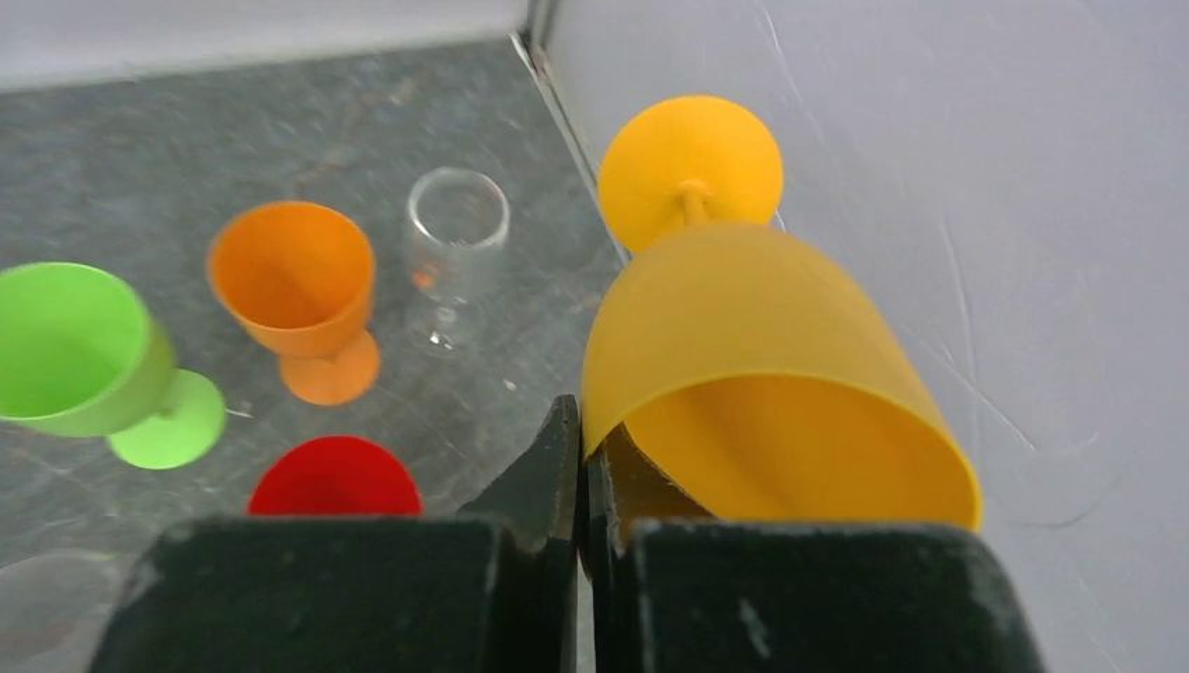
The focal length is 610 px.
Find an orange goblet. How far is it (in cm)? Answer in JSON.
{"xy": [290, 267], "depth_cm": 38.1}
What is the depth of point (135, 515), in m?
0.41
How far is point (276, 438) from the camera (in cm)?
45.5
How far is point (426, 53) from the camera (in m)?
0.62
